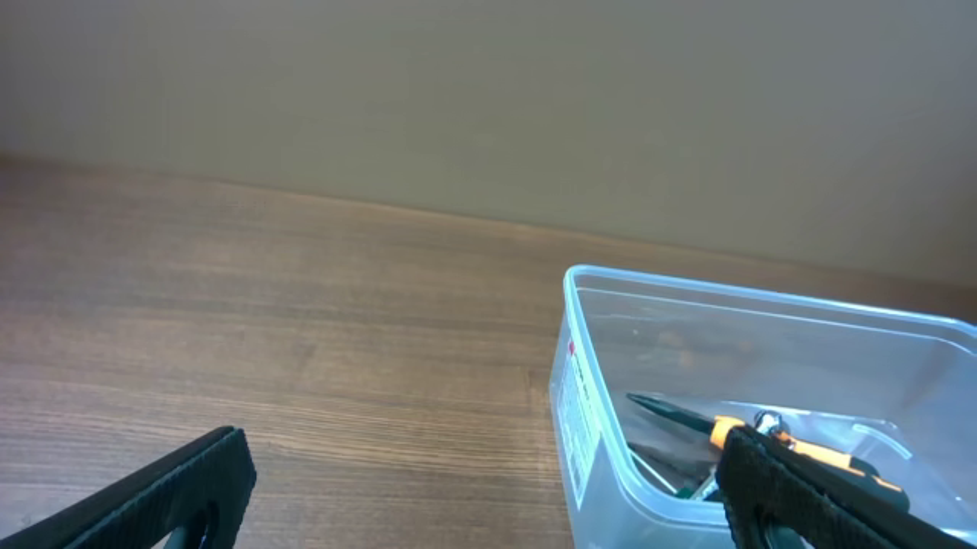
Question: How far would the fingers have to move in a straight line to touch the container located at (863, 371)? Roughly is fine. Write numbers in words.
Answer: Three hundred ninety-nine millimetres

